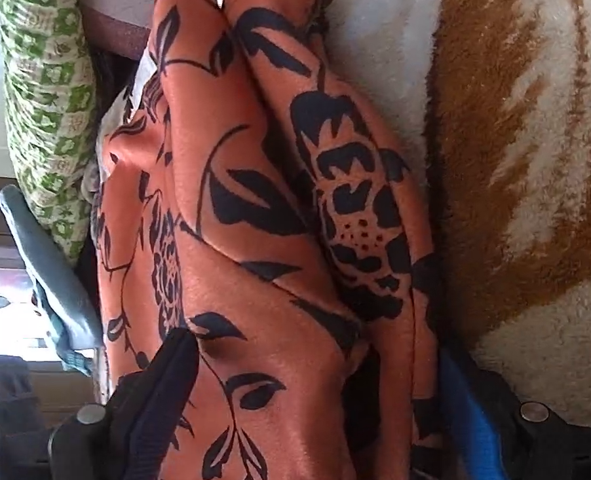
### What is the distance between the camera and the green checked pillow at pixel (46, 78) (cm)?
Along the camera's viewing axis, the green checked pillow at pixel (46, 78) is 40.7cm out.

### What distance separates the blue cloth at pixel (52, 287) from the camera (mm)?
The estimated depth of the blue cloth at pixel (52, 287) from the camera is 628mm.

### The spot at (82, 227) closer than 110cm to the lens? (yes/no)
yes

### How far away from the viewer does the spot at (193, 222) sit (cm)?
The spot at (193, 222) lies at roughly 12.0cm from the camera.

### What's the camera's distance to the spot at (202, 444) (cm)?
The spot at (202, 444) has a depth from the camera of 15.6cm.

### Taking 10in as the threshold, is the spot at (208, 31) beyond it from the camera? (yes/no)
no

